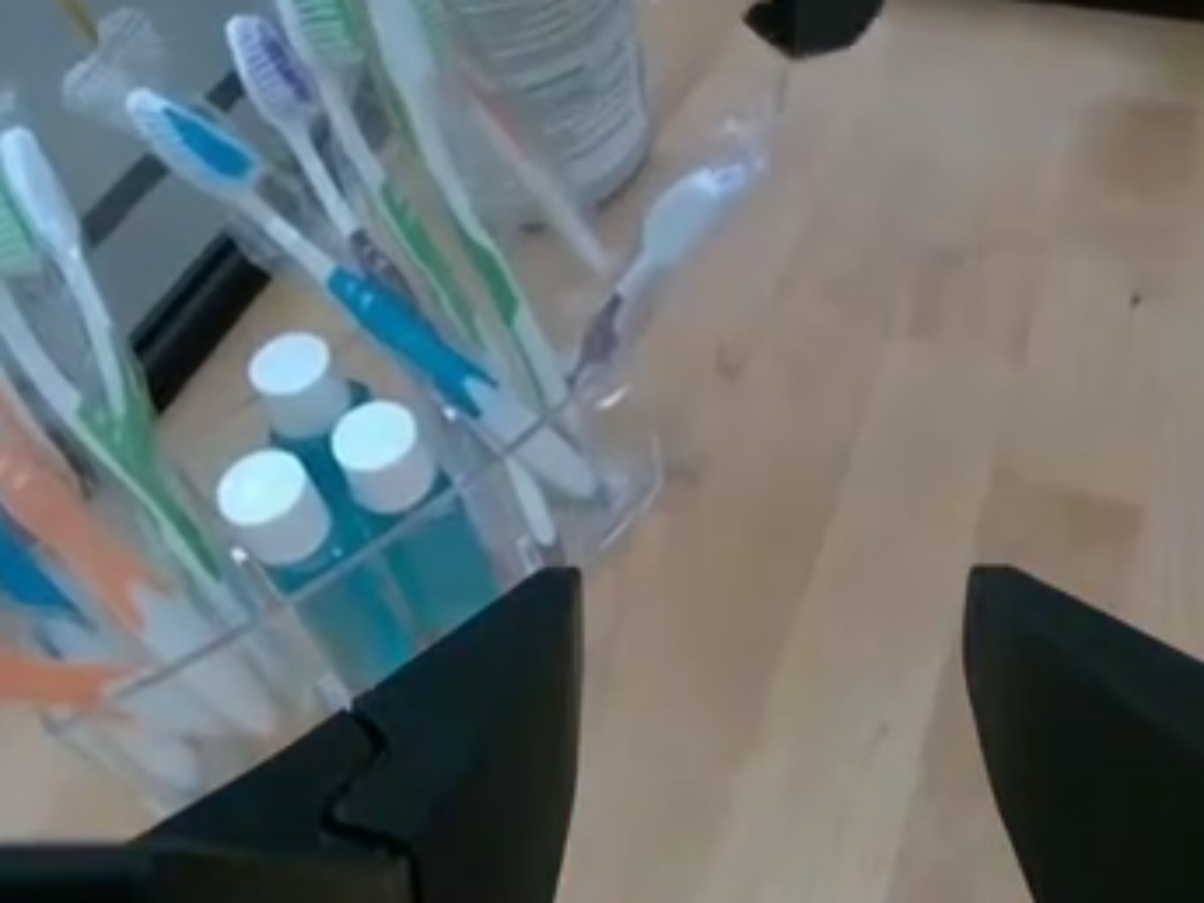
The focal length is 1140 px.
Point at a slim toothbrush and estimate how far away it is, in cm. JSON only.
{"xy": [190, 145], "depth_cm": 26.9}
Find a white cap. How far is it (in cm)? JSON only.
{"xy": [379, 446], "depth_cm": 28.6}
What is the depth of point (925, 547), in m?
0.360
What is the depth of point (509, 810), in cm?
7.7
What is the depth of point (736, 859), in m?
0.305
